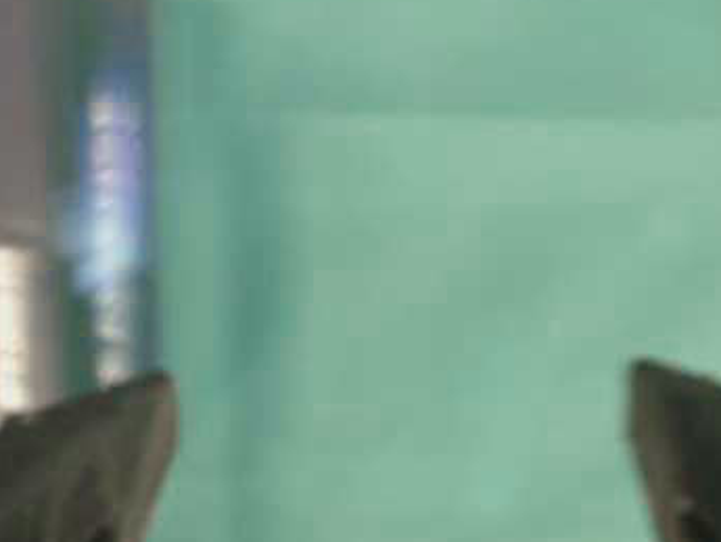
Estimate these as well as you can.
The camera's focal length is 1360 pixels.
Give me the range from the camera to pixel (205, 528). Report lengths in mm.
405 mm

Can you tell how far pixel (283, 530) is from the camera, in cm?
40 cm

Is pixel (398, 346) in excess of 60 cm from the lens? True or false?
false

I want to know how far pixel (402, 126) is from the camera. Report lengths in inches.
15 in

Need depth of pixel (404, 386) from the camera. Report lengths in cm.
39 cm

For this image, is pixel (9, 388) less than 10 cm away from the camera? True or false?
false

